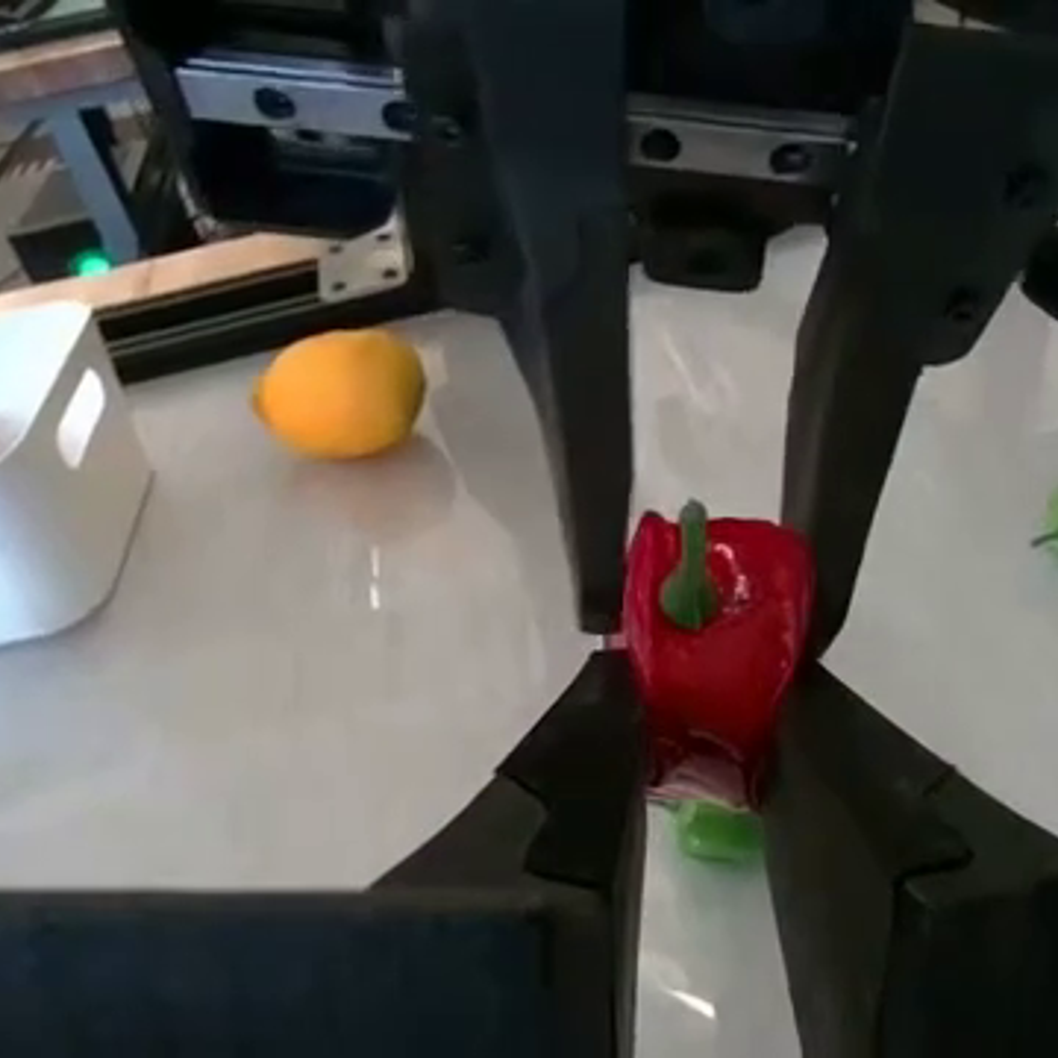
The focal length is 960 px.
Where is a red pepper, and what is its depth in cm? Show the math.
Pixel: (712, 633)
Endpoints: (699, 796), (725, 518)
Size in the image = √((725 − 699)² + (796 − 518)²) = 279 px
Physical size ≈ 2.9 cm
Distance = focal length × physical size / size in the image = 960 × 2.9 / 279 = 10.0 cm
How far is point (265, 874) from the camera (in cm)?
28.6
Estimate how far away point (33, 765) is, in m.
0.33
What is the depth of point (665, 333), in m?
0.49
